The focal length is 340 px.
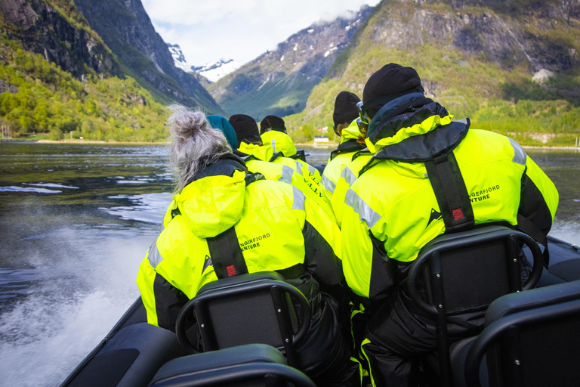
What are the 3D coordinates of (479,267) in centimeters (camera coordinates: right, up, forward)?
(71, -28, 129)

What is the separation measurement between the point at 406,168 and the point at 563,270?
73.7 inches

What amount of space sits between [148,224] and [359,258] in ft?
13.4

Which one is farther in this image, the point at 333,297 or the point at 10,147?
the point at 10,147

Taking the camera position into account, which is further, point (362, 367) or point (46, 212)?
point (46, 212)

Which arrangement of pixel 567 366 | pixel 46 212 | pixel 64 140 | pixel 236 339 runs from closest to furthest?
pixel 567 366, pixel 236 339, pixel 46 212, pixel 64 140

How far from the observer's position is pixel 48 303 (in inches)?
102

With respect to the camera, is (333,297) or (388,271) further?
(333,297)

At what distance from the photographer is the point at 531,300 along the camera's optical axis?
781mm

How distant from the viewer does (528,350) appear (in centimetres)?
78

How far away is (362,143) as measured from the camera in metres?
2.99

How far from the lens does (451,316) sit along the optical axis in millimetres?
1371

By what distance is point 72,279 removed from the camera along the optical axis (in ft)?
9.77

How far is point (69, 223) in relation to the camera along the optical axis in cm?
437

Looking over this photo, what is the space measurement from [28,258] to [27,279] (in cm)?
47

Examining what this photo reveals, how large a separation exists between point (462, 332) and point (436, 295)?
24 centimetres

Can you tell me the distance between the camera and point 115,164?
44.5 ft

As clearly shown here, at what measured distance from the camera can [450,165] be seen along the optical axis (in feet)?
4.54

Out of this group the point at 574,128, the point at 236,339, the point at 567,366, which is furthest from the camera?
the point at 574,128

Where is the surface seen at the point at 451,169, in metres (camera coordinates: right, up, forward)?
(0.65, 0.10, 1.38)

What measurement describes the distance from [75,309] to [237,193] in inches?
78.9

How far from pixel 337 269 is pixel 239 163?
733 millimetres

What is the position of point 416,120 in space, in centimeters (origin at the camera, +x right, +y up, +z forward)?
(53, 31, 145)
